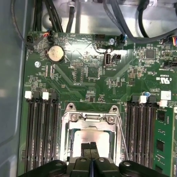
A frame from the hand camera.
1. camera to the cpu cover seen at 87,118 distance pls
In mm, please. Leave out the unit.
180
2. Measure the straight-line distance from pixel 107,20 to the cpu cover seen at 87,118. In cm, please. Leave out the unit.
14.0
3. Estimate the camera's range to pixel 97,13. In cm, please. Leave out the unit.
21.0
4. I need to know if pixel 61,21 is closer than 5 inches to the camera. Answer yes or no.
no
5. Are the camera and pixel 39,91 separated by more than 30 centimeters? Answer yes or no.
no
